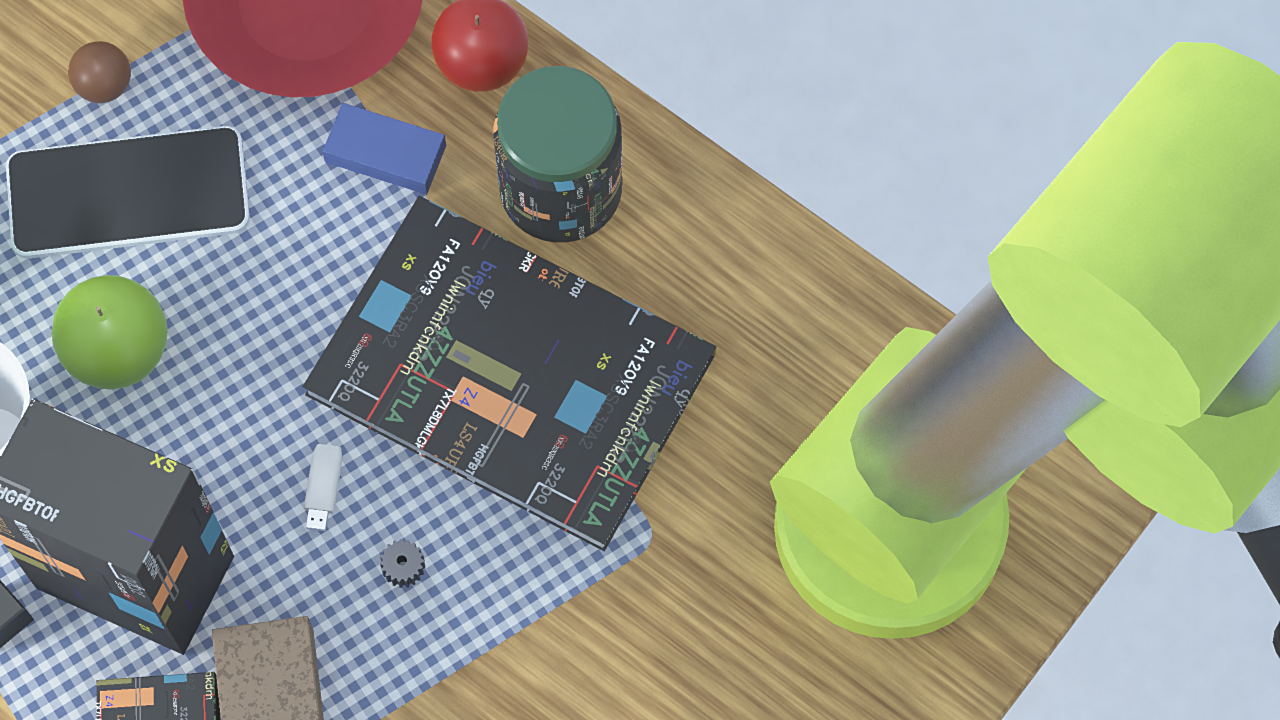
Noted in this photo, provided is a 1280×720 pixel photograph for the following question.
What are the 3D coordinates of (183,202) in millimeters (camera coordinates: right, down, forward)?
(-291, -100, 1918)

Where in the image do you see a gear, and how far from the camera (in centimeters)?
(399, 556), 183.6 centimeters

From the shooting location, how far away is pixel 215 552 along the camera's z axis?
1.800m

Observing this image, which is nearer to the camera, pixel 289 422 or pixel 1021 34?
pixel 289 422

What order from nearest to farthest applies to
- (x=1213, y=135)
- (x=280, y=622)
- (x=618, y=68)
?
1. (x=1213, y=135)
2. (x=280, y=622)
3. (x=618, y=68)

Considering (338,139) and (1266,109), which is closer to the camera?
(1266,109)

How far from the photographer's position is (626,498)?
184.5 cm

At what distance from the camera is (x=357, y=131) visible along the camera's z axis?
6.310 feet

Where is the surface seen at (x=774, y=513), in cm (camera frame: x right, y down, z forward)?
(8.3, 9.5, 186.0)

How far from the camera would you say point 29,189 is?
1.921 meters

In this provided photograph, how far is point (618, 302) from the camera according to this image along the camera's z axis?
1.887m

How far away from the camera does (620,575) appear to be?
184.7 cm

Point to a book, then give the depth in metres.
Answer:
(510, 372), 1.872 metres

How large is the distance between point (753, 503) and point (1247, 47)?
42.02 inches

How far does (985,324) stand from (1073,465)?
49.8 cm

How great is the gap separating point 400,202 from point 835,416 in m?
0.365

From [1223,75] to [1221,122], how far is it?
0.076 feet

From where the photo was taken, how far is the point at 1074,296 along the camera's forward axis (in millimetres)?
1206

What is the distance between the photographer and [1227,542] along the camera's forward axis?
2.585 m
